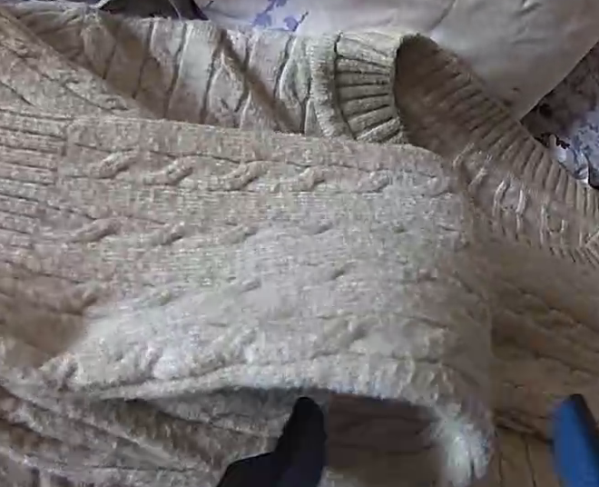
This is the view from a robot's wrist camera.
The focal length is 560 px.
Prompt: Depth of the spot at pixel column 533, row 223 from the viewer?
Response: 25.9 cm.

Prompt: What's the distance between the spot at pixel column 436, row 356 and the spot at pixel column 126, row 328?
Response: 6.6 cm.

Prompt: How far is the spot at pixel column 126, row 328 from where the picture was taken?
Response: 11.6 cm.

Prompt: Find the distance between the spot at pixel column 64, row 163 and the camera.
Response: 14.8 cm.

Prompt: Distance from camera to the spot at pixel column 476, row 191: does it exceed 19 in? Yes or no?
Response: No.

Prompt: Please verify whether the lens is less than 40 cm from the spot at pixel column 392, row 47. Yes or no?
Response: Yes.

